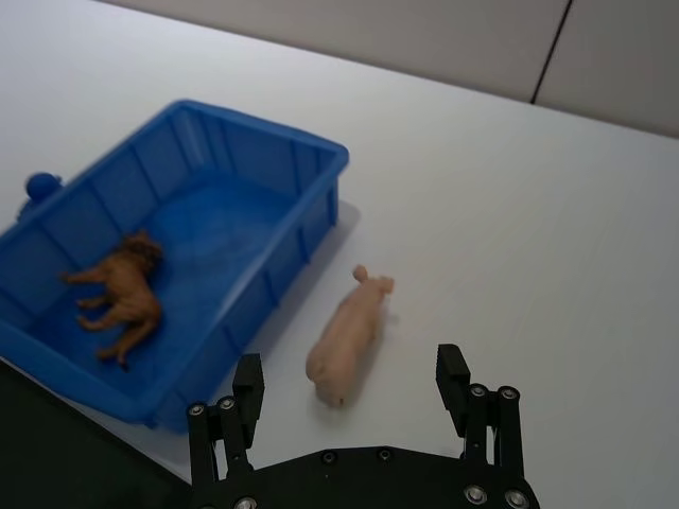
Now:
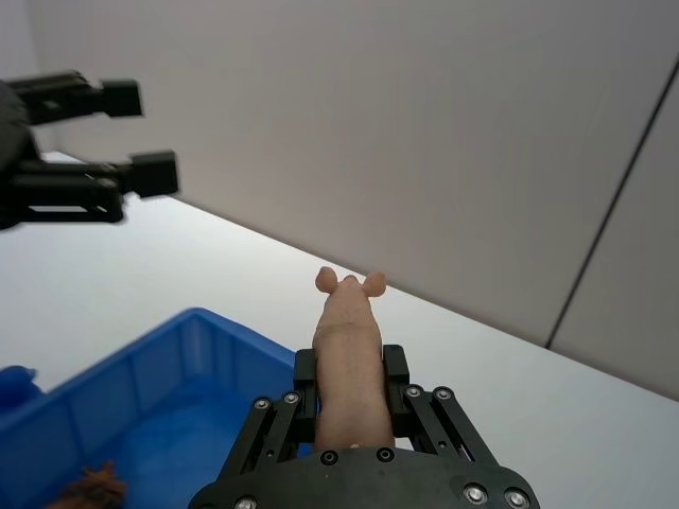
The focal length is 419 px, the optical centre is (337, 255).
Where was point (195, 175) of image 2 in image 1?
out of view
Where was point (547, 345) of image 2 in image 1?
[532, 99]
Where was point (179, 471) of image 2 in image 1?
[202, 236]
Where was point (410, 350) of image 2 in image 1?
[395, 122]
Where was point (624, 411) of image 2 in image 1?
[595, 146]
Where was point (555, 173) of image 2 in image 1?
out of view
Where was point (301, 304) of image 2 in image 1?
[287, 96]
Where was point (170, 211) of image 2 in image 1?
[137, 26]
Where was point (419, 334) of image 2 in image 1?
[404, 107]
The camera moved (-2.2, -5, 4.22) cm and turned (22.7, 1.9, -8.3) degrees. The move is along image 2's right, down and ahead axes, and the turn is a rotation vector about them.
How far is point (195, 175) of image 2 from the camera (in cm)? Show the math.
In image 1: out of view, so can't triangulate
Depth by eye: about 69.0 cm
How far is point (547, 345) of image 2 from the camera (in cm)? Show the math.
In image 1: (532, 99)
Lens distortion: small
Corrected for the turn = (532, 99) rotated by (-22.7, -1.9, 8.3) degrees = (513, 298)
Shift in y = 298 - 345 = -47 px
Pixels from centre = 298 - 255 = 43 px
Depth = (focal length * move down - pixels from centre * move ahead) / shift = (419 * (-5) - 43 * 4.22) / (-47) = (-2095 - 181.46) / (-47) = -2276.46 / (-47) = 48.4 cm
